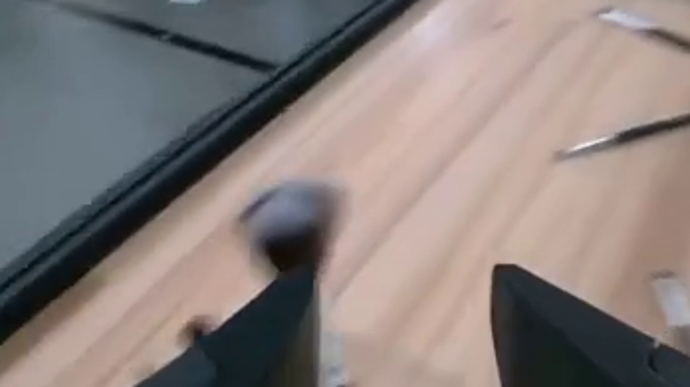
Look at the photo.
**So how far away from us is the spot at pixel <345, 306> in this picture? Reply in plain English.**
It's roughly 12.8 inches from the lens.

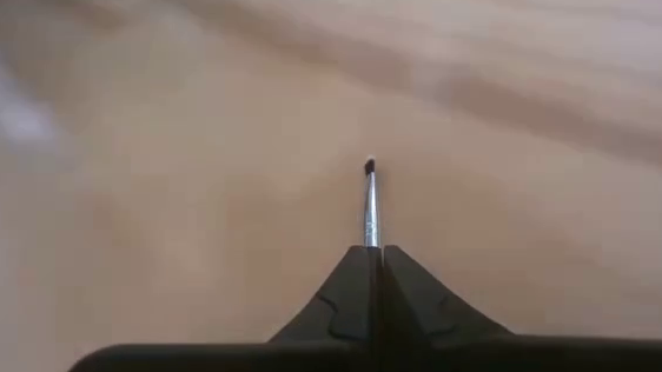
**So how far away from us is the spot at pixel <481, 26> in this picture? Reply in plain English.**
It's roughly 7.6 inches from the lens.

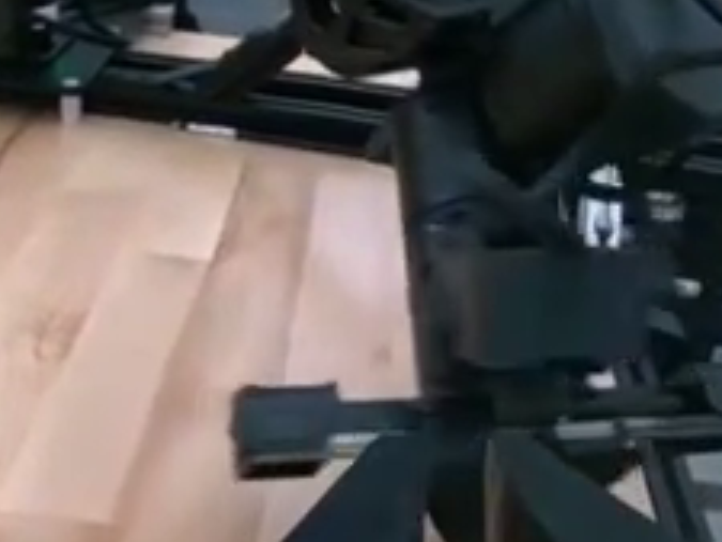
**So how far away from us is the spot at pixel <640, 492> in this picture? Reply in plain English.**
It's roughly 16.0 inches from the lens.

